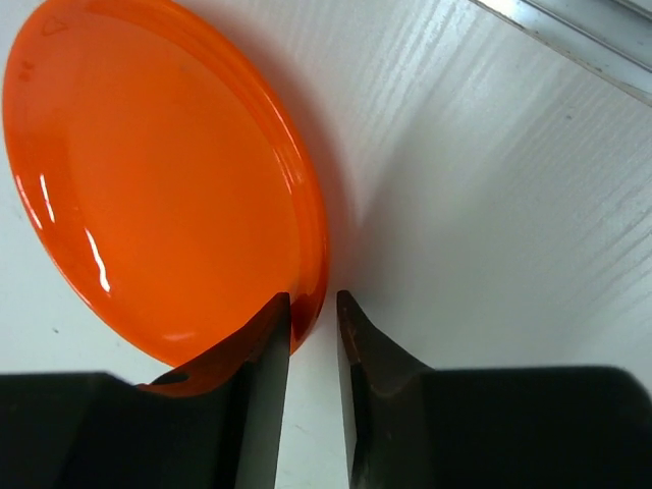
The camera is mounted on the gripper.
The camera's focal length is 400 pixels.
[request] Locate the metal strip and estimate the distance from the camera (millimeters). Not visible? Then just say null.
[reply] (581, 31), 94 mm
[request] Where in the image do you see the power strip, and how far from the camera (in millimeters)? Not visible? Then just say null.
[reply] null
